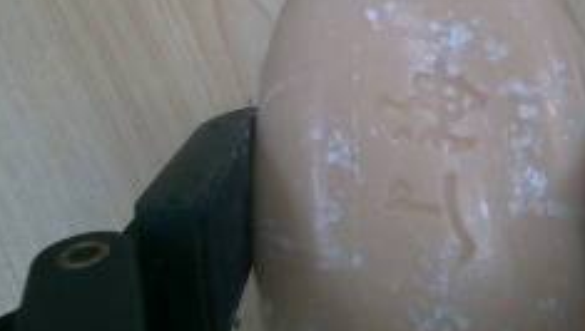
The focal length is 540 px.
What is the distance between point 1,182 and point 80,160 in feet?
0.066

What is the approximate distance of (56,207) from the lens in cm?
14.8

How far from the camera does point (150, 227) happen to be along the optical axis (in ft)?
0.235

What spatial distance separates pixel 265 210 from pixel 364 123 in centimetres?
2.1

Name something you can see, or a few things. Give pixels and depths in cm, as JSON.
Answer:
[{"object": "pale peach oval soap bar", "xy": [424, 182], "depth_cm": 7.5}]

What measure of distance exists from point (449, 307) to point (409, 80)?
0.107 ft

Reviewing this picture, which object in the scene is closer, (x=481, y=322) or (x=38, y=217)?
(x=481, y=322)

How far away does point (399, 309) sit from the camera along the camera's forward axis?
7.3cm

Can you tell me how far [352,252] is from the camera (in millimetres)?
76

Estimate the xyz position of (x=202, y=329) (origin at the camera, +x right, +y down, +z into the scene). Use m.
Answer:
(-0.011, 0.021, 0.075)

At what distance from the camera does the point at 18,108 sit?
153 mm

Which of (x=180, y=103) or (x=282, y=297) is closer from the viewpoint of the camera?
(x=282, y=297)

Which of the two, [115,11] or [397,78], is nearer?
[397,78]

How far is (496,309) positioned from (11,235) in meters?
0.123

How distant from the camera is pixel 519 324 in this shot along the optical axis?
2.81 inches

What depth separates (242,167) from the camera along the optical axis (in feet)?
0.284

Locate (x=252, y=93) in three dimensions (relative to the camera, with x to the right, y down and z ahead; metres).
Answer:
(-0.010, -0.020, 0.147)

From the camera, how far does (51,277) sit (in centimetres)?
6.8
